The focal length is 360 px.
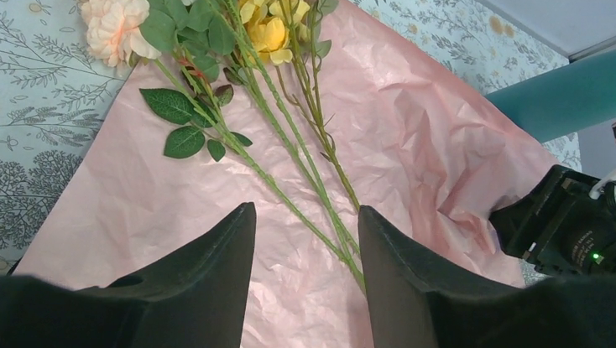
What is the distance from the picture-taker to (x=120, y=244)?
293 mm

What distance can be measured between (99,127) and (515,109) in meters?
0.493

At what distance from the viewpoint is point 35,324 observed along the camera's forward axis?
35mm

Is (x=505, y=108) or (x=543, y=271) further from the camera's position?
(x=505, y=108)

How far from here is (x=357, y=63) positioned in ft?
1.582

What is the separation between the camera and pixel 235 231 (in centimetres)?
11.0

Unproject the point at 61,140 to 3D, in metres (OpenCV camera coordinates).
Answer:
(-0.211, -0.029, 0.309)

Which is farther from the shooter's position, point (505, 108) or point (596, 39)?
point (596, 39)

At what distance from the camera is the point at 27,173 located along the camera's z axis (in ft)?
0.961

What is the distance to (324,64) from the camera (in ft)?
1.490

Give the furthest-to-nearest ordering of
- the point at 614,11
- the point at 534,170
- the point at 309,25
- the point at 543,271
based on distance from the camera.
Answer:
the point at 614,11
the point at 309,25
the point at 534,170
the point at 543,271

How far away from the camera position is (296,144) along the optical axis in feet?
1.361

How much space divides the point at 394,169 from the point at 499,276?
0.176 m

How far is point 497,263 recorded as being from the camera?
0.423 m

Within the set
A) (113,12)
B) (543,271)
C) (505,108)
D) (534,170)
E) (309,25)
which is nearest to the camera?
(113,12)

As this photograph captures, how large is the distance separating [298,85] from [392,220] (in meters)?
0.200

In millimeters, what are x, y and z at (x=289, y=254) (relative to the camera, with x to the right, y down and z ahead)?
(-19, 84, 379)

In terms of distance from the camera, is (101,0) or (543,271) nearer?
(101,0)

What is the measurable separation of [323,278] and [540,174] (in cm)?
25.7

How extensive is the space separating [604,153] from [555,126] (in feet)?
1.373

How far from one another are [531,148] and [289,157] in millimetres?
267

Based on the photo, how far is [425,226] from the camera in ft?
1.495

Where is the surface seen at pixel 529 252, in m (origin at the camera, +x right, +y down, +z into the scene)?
(0.211, 0.075, 0.338)
